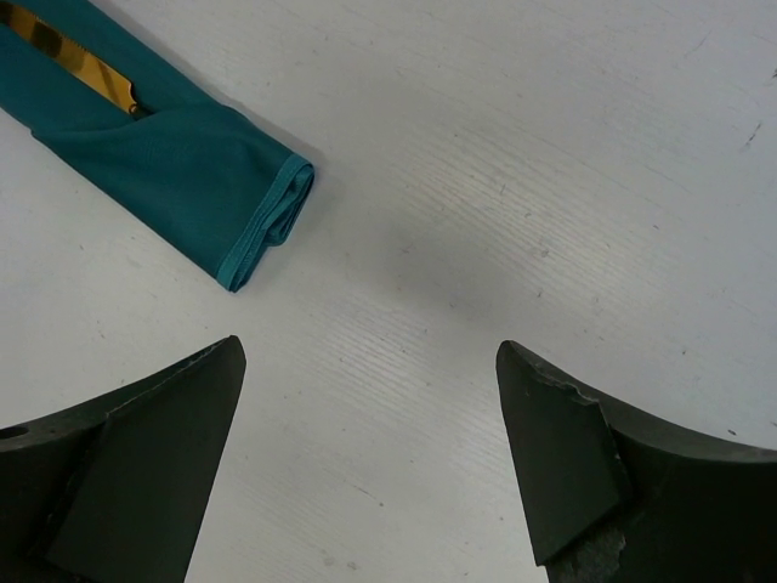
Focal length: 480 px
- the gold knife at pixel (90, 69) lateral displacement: 16.6 cm to the left
